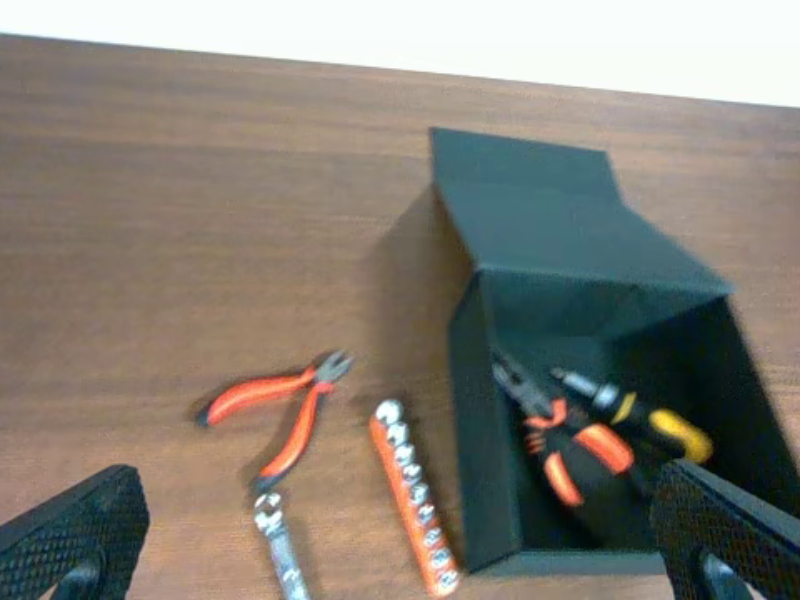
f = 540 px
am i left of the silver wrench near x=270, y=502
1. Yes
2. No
2.
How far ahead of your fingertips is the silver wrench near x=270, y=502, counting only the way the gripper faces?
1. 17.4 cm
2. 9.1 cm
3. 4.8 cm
1.
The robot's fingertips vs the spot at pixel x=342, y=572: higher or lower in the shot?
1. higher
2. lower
1.
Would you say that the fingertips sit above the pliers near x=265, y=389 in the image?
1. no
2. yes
1.
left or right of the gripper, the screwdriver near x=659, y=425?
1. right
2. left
1.
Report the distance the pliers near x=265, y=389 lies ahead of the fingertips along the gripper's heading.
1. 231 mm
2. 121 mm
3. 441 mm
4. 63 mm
1.
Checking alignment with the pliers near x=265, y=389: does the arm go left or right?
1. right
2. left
2.
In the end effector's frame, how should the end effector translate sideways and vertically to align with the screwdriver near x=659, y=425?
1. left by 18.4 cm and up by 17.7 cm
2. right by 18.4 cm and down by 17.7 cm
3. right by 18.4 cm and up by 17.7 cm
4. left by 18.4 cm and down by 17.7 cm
2.
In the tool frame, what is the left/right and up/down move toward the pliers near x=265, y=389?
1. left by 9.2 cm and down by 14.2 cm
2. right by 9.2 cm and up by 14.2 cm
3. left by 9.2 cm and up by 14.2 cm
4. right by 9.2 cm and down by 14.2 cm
1.
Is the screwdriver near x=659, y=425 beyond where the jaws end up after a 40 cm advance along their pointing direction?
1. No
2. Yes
1.
